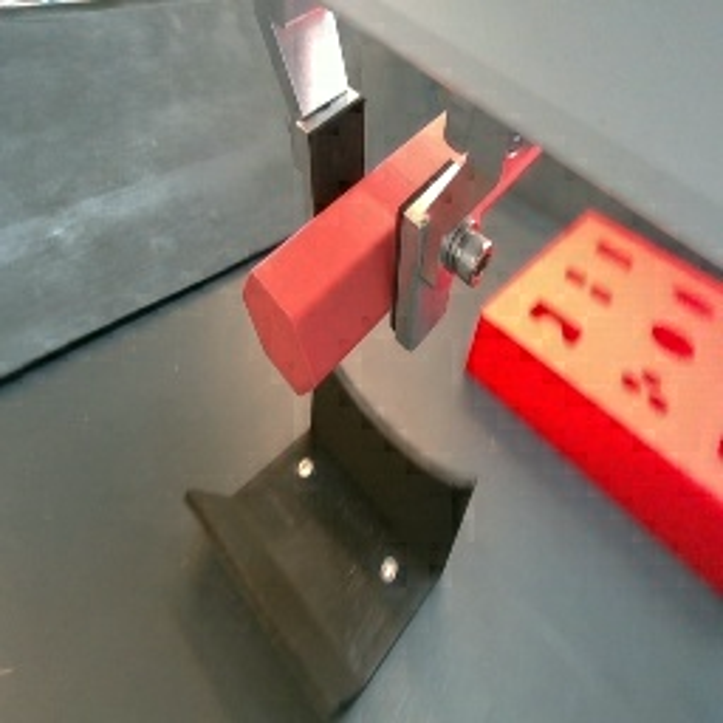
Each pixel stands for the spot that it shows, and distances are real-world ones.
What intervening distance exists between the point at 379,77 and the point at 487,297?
28.2 centimetres

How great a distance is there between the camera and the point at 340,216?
12.9cm

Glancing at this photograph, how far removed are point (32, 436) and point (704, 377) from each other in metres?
0.502

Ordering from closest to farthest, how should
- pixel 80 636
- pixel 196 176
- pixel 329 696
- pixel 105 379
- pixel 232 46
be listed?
pixel 329 696 → pixel 80 636 → pixel 105 379 → pixel 196 176 → pixel 232 46

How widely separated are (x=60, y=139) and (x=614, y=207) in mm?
580

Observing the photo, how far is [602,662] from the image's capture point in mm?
259

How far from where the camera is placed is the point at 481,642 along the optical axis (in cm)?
25.7

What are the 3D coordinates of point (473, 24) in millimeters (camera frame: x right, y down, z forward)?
(20, -41, 72)

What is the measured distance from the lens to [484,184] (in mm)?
115

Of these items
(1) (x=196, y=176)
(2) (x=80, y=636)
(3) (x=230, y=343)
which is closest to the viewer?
(2) (x=80, y=636)

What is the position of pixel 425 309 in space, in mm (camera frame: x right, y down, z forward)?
(22, -12, 133)

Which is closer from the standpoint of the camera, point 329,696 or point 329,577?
point 329,696

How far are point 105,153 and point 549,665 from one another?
1.440ft

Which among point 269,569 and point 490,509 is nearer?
point 269,569

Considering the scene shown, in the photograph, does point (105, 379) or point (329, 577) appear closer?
point (329, 577)

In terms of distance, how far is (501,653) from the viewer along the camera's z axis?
25.5 centimetres

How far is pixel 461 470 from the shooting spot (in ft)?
1.076

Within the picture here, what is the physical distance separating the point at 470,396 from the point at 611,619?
6.06 inches

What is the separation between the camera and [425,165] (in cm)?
14.0

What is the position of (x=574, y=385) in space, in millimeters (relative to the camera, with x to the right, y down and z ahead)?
(162, 13, 321)

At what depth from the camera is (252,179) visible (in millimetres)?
453

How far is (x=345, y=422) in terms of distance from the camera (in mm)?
291

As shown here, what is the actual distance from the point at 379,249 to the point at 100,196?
33.9 cm
